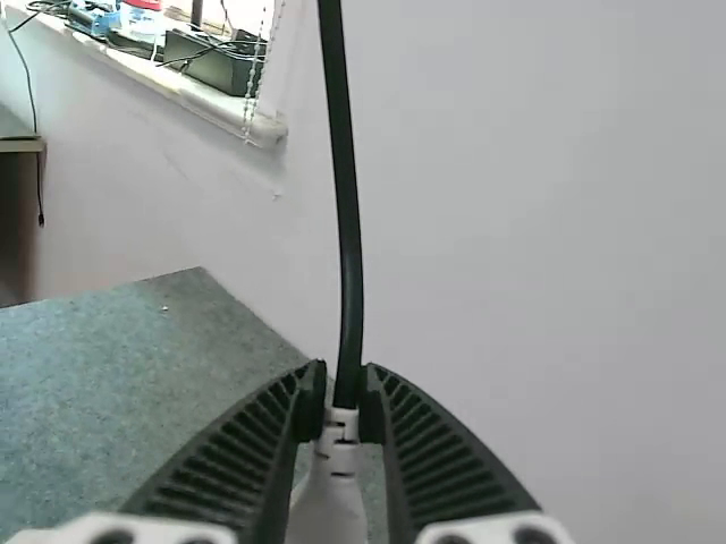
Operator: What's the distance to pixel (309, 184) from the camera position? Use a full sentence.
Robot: The distance between the lens and pixel (309, 184) is 63.3 cm.
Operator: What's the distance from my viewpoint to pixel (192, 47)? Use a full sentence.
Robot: Relative to the camera, pixel (192, 47) sits at a depth of 72.2 cm.
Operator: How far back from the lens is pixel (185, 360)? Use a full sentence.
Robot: Measured from the camera, pixel (185, 360) is 62.1 cm away.
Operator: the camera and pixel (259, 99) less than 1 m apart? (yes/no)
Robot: Yes
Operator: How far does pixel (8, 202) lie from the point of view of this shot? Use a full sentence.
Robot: The z-distance from the camera to pixel (8, 202) is 126.4 cm.
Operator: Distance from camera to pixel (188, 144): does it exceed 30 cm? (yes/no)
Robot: Yes
